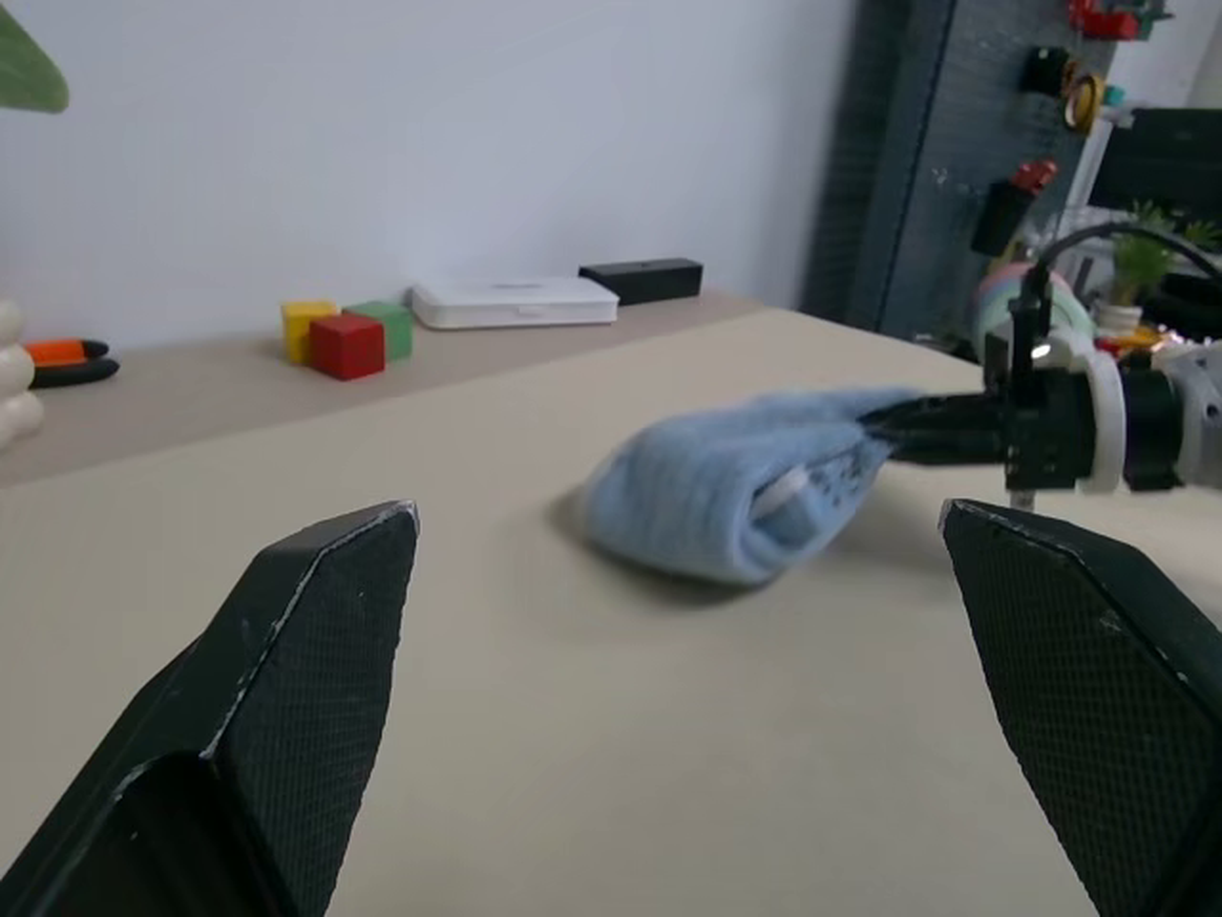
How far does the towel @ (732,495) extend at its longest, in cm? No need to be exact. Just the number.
14
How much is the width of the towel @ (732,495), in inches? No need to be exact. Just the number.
3
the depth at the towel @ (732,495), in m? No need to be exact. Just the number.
0.30
